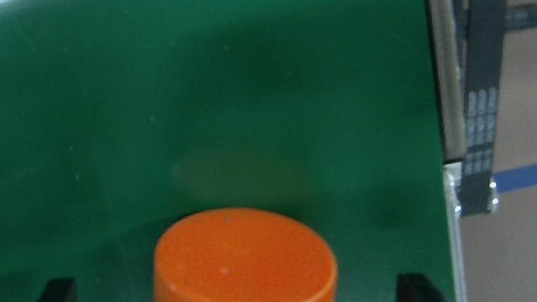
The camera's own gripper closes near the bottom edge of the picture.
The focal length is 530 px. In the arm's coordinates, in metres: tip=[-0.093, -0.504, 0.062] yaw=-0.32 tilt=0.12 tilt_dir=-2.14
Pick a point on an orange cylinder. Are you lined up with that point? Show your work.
Orange cylinder: pixel (245, 291)
Spot straight below the gripper: (232, 288)
Gap right in the picture ~ 0.002 m
Gap up in the picture ~ 0.017 m
Picture right, in the arm's axes = (cos(yaw), sin(yaw)) = (cos(-0.32), sin(-0.32)) = (0.949, -0.315)
Picture up, in the arm's axes = (-sin(yaw), cos(yaw)) = (0.315, 0.949)
Move = gap right * picture right + gap up * picture up = 0.002 * (0.949, -0.315) + 0.017 * (0.315, 0.949) = (0.007, 0.016) m
New position = tip + move = (-0.093, -0.504) + (0.007, 0.016) = (-0.086, -0.488) m
Distance to move = sqrt(0.007**2 + 0.016**2) = 0.017 m
Lined up (within 0.02 m)? 0.017 < 0.02, so yes
